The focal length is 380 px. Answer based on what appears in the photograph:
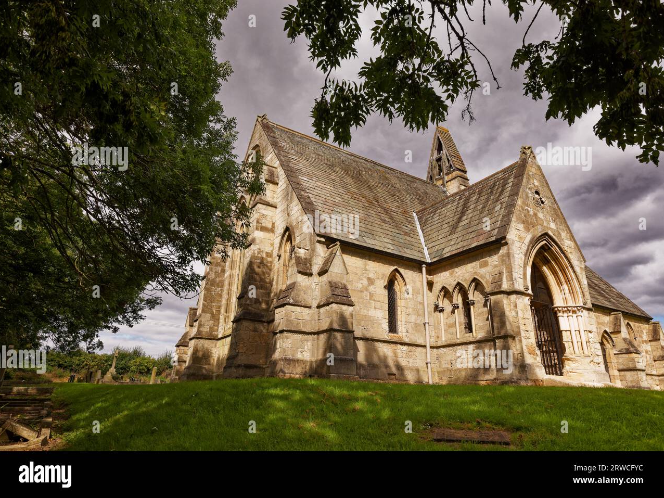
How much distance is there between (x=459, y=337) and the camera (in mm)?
14662

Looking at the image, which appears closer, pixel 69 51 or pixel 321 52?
pixel 69 51

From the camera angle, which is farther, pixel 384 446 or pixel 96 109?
pixel 384 446

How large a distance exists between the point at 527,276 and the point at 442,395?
260 inches

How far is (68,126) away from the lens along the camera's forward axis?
7642mm

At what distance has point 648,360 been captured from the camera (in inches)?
863

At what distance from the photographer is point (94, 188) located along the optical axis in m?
7.85

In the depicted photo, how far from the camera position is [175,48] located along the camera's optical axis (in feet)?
29.4

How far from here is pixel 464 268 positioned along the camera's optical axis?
594 inches

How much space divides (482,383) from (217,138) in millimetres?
12200

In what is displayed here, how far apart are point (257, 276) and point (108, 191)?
26.5 feet

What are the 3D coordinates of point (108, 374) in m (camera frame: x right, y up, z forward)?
(-18.47, -10.41, 31.60)

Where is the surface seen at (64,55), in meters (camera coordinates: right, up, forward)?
(-2.49, 1.81, 3.57)

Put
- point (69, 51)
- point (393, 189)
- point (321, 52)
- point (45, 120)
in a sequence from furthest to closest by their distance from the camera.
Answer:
point (393, 189) → point (45, 120) → point (321, 52) → point (69, 51)

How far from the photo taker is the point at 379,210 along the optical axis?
18319 millimetres

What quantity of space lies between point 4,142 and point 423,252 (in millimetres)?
14494

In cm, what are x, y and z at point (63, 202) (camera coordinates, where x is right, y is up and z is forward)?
(-715, 125, 1018)

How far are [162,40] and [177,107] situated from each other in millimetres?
6022

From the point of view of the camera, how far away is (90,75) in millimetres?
3985

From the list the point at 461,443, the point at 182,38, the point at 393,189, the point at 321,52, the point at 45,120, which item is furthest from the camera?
the point at 393,189

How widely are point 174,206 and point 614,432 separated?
9.38 metres

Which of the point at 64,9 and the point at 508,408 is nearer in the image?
the point at 64,9

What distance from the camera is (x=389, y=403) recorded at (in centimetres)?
832
